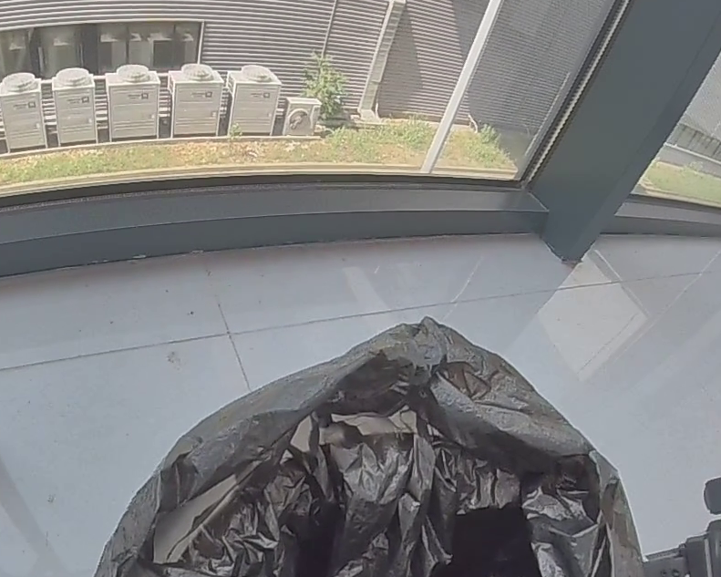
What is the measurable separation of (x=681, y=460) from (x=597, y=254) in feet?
1.532

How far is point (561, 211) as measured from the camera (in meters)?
0.885

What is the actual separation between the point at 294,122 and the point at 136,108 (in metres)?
0.212

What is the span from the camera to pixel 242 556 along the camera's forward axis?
0.495 ft

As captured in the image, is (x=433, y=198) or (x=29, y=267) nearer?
(x=29, y=267)

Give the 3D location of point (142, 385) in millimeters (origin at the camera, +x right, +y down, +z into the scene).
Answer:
(-218, 95, 437)

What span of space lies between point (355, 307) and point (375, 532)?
44.3 cm

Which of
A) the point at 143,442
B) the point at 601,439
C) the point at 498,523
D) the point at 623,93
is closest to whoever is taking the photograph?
the point at 498,523

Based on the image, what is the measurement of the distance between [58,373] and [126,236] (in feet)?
0.617

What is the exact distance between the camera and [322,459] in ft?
0.591

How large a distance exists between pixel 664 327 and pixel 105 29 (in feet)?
3.368

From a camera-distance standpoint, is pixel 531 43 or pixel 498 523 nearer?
pixel 498 523

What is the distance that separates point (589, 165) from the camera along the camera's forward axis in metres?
0.828

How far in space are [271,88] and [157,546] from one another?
57.2 cm

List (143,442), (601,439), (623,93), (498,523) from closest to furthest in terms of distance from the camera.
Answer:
(498,523) → (143,442) → (601,439) → (623,93)

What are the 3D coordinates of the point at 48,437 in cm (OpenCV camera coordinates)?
(-28.5, 13.4, 36.1)

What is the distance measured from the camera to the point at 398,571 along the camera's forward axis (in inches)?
7.37

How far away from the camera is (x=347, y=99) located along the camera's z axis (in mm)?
654

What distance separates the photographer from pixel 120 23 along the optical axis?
445 mm

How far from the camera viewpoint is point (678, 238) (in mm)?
1289

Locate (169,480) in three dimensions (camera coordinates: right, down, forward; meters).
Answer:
(-0.061, 0.062, 0.136)

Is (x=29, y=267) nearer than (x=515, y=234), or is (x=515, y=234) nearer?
(x=29, y=267)

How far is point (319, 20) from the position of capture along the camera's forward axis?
558mm
